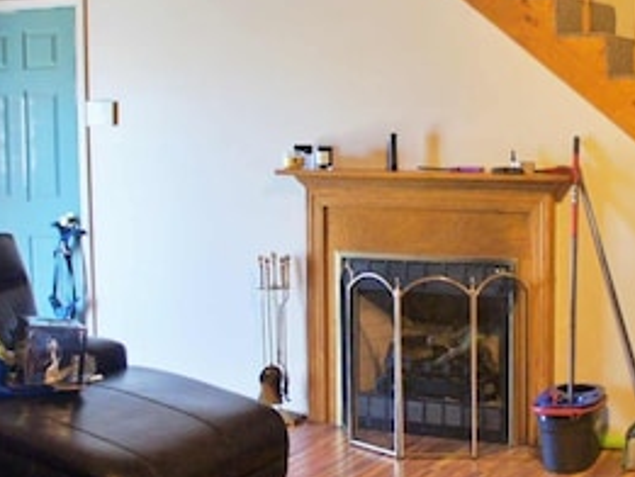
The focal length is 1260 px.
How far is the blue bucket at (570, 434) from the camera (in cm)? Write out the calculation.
Opposite edges: (567, 383), (567, 474)
Actual size ≈ 34.9 cm
Size in pixels = 474 - 383 = 91 px
Distance = focal length · actual size / size in pixels = 1260 · 34.9 / 91 = 483.2 cm
